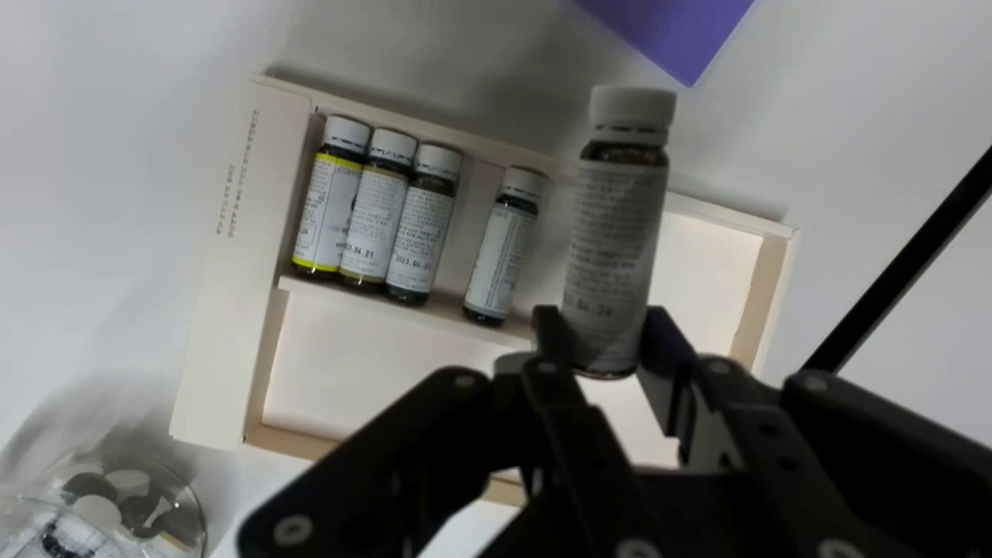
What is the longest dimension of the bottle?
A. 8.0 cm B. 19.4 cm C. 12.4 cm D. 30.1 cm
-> A
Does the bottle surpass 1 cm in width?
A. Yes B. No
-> A
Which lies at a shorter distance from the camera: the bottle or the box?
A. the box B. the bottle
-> B
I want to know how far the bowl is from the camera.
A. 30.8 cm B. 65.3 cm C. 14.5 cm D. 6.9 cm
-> A
